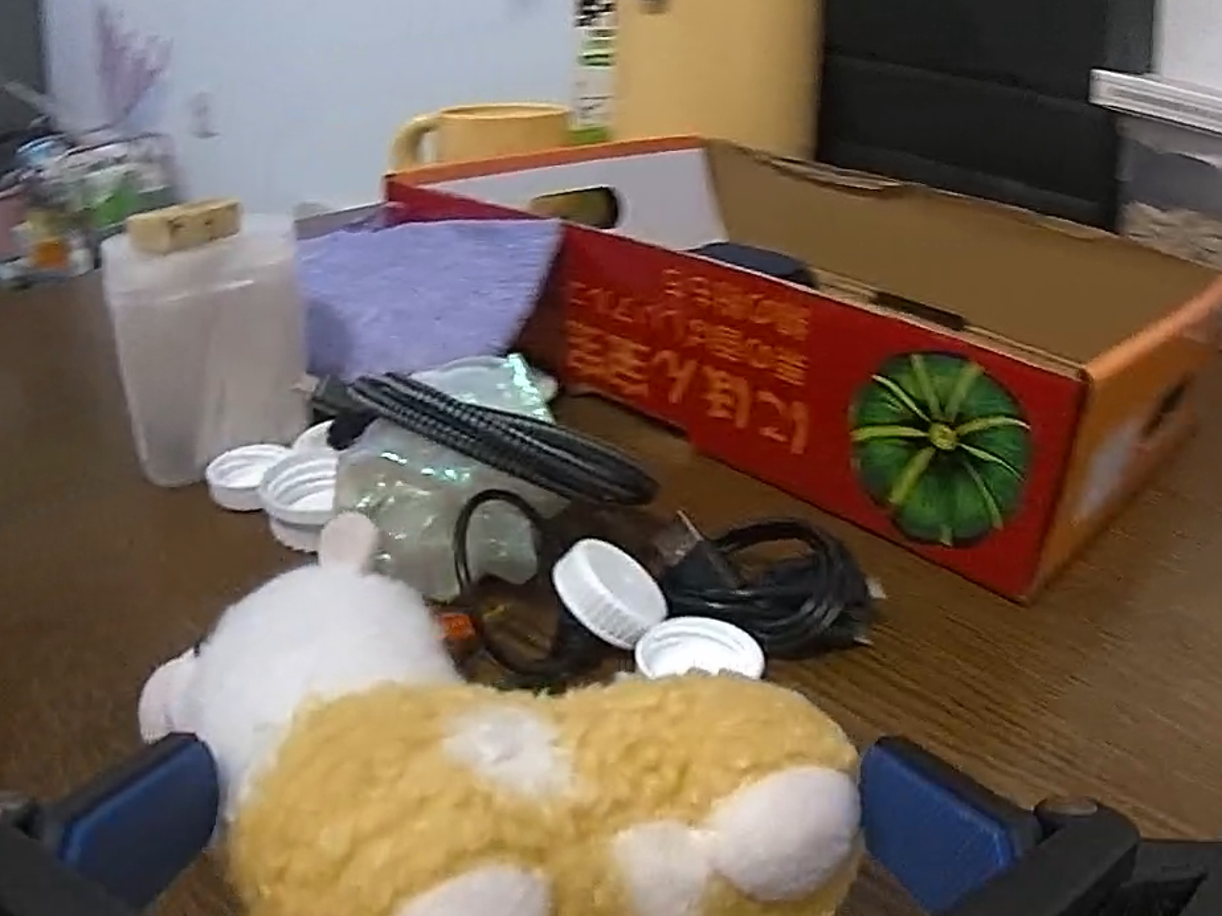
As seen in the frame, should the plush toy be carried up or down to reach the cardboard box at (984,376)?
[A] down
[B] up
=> B
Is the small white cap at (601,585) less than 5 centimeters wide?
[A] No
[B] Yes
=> B
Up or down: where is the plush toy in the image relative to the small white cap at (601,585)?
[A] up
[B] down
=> B
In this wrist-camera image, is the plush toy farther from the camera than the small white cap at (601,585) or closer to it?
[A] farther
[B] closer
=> B
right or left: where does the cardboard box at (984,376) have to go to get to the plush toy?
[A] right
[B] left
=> B
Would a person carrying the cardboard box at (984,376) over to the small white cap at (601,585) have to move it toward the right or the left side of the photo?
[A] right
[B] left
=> B
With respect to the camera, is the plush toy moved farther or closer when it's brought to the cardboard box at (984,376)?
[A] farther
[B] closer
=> A
